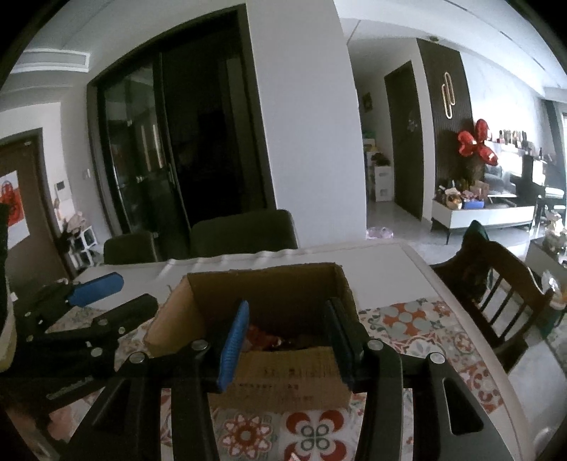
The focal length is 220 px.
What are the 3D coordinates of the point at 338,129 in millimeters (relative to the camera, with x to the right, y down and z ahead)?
(313, -702, 1184)

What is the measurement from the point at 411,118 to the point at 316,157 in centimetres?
200.7

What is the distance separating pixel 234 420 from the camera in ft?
0.745

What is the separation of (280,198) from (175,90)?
117.7cm

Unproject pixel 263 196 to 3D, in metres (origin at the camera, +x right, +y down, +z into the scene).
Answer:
(-0.160, -0.327, 1.473)

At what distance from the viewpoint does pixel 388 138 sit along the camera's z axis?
116.06 inches

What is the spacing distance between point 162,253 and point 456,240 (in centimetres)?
298.0

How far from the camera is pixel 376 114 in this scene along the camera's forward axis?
308.8 cm

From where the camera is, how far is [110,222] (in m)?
1.505

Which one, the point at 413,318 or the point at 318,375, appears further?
the point at 413,318

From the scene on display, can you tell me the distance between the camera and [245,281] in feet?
1.008

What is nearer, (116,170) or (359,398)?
(359,398)

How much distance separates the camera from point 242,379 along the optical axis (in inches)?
7.54

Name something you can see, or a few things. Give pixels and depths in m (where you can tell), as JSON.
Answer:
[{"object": "wooden chair", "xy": [496, 290]}, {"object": "snack packets", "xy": [269, 338], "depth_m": 0.332}, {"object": "floral tablecloth", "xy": [407, 319], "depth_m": 0.350}]

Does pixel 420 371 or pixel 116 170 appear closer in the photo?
pixel 420 371

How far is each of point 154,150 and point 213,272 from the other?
62.68 inches

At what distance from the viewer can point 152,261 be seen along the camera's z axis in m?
0.755

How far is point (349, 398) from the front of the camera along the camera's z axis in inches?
8.22
